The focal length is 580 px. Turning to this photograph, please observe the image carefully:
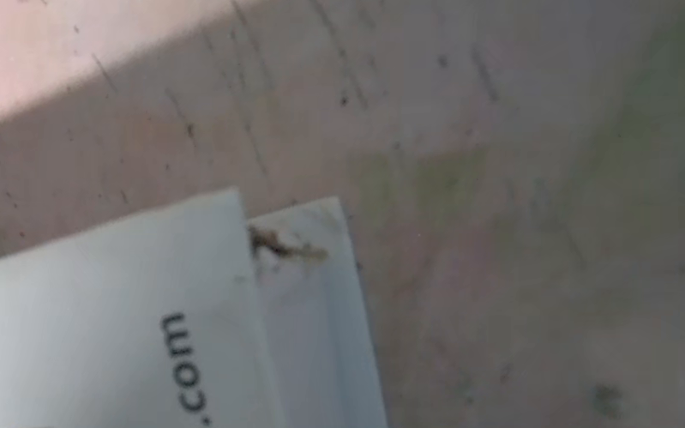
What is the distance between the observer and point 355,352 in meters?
0.10

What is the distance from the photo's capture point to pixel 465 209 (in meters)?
0.10

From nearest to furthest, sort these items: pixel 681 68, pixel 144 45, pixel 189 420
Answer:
pixel 189 420 < pixel 681 68 < pixel 144 45

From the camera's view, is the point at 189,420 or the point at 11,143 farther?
the point at 11,143

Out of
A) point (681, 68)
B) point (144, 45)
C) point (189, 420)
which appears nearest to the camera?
point (189, 420)

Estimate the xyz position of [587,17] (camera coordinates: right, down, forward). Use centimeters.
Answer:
(2.8, -2.2, 9.1)

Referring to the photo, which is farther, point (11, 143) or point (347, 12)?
point (11, 143)

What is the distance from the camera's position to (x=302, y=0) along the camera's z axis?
0.333ft

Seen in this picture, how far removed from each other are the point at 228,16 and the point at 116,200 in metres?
0.04

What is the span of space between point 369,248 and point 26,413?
0.06 meters

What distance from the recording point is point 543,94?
9.2 cm

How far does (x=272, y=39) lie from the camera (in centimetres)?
10.3

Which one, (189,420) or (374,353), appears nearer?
(189,420)

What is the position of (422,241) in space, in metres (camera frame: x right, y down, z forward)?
(0.011, 0.005, 0.097)

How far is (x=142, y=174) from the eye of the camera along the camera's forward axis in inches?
4.39

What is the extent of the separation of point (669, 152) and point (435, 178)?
26 millimetres

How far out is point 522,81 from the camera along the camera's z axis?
0.305 feet

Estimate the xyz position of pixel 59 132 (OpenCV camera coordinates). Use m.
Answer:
(-0.060, -0.017, 0.118)

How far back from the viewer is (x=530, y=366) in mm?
93

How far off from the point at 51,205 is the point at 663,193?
10.6 centimetres

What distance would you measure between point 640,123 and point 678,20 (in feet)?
0.04

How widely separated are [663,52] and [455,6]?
25 mm

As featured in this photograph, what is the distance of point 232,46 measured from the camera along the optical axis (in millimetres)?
105
